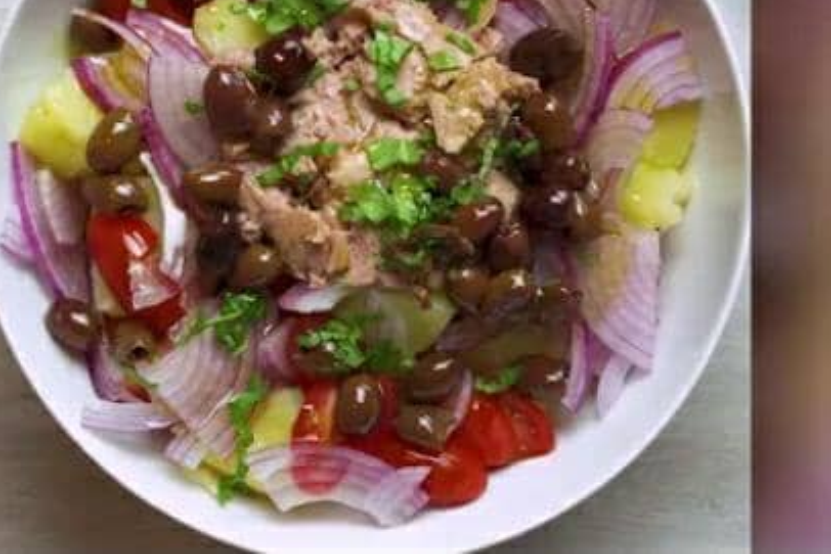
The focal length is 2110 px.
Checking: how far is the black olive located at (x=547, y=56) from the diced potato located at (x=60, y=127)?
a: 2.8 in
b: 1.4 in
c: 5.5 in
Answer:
c: 5.5 in
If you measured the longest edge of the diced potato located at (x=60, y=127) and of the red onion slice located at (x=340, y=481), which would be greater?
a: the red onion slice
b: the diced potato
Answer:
a: the red onion slice
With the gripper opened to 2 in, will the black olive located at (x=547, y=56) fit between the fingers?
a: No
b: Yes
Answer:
b: Yes
